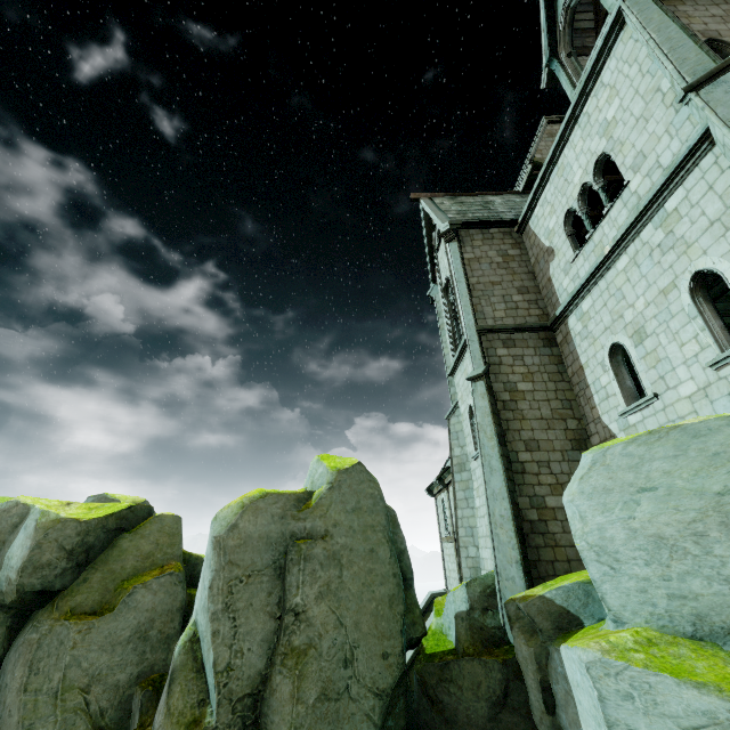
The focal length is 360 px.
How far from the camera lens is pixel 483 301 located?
579 inches

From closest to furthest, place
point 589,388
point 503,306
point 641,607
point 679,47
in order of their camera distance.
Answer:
point 641,607, point 679,47, point 589,388, point 503,306

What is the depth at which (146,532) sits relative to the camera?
31.7ft

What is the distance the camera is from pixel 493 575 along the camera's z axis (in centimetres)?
1038

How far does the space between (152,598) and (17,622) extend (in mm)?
2724

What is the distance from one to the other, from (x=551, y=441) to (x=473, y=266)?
7.78m

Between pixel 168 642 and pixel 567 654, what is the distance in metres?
8.30

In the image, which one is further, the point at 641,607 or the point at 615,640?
the point at 641,607

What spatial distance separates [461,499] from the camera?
15.2m

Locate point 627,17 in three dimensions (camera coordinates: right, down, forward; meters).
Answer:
(6.78, -8.95, 9.41)

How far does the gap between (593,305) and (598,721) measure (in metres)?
10.4

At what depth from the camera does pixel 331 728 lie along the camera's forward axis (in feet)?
20.3

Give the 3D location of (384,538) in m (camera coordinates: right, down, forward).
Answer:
(0.47, 4.08, 8.55)

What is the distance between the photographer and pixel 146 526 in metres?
9.77

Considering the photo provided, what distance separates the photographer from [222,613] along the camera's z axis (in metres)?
6.71

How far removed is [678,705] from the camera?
4180 millimetres

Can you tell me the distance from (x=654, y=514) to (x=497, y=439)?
5.92 metres

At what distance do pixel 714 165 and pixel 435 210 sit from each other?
1215cm

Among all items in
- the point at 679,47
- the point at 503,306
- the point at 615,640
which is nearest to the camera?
the point at 615,640

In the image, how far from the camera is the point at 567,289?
13055 millimetres

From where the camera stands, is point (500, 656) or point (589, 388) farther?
point (589, 388)

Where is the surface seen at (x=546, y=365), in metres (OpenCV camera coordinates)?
(6.68, 0.02, 13.40)

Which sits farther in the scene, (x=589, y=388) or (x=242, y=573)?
(x=589, y=388)
